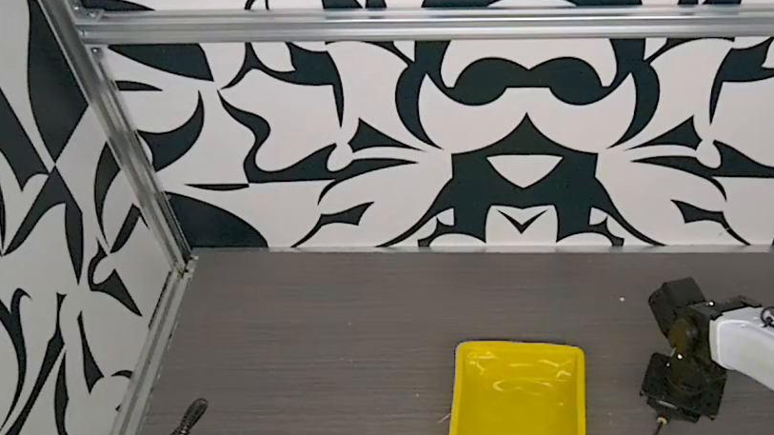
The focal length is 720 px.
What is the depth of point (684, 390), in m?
0.897
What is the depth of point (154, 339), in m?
1.191
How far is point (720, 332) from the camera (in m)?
0.753
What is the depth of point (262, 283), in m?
1.265
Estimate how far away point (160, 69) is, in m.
1.019
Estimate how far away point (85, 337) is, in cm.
101.1
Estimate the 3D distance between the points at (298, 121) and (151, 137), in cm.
23.4
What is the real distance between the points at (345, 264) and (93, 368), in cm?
41.5
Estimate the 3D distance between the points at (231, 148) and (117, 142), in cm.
16.1
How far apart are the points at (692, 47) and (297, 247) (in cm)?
72.2
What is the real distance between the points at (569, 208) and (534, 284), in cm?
14.0
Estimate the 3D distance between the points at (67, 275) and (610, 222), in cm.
83.2
